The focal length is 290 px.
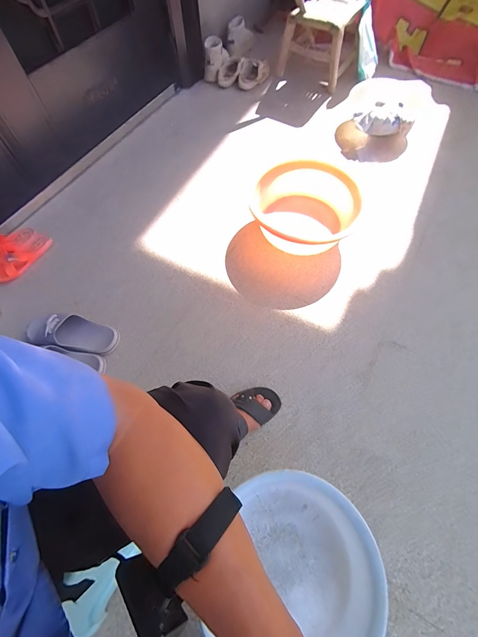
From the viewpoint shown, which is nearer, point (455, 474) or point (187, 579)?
point (187, 579)

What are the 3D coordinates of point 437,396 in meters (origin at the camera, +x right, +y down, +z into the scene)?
(0.568, 0.222, 0.842)

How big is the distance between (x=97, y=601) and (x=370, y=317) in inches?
38.95

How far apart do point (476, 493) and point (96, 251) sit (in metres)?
1.367

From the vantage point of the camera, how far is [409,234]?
3.666ft

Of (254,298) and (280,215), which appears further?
(280,215)

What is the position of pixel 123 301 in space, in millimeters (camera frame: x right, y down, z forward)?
(-390, -56, 991)

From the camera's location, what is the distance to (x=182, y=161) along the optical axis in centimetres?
130.9

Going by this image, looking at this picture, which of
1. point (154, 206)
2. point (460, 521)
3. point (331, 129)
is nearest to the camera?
point (460, 521)

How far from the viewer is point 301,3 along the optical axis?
4.408 feet

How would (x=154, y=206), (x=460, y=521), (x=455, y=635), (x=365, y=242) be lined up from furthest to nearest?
(x=154, y=206)
(x=365, y=242)
(x=460, y=521)
(x=455, y=635)

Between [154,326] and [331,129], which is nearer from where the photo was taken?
[154,326]

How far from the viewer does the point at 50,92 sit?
1170mm

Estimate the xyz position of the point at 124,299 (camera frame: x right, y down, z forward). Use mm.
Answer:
(-388, -64, 996)

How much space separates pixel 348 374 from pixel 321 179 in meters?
0.690

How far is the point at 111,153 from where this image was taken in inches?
52.27

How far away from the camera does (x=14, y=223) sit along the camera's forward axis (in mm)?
1103

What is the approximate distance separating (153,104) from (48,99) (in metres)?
0.457

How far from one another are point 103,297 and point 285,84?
146.6 centimetres

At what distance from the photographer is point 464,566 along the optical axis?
2.244 ft

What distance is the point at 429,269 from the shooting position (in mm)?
1059

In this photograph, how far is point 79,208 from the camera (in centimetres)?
116.9

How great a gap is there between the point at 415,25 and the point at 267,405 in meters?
2.251
